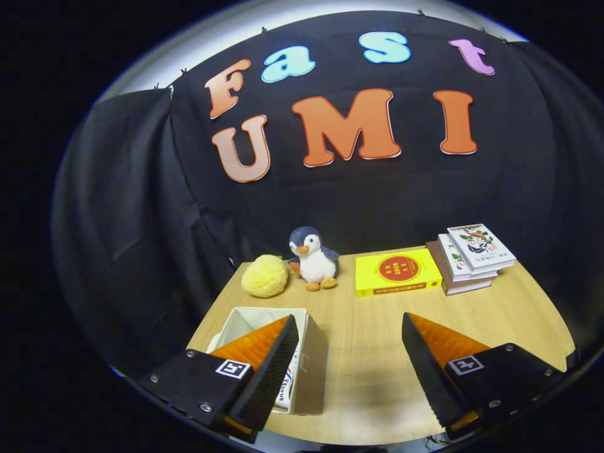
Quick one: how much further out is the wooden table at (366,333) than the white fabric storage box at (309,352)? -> 11.9 centimetres.
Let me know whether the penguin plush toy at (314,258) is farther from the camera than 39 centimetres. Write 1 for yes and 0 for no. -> 1
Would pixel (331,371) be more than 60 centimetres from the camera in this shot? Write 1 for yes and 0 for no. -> 0
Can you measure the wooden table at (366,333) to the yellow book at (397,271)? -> 25.0 centimetres.
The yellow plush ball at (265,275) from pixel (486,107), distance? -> 108.6 centimetres.
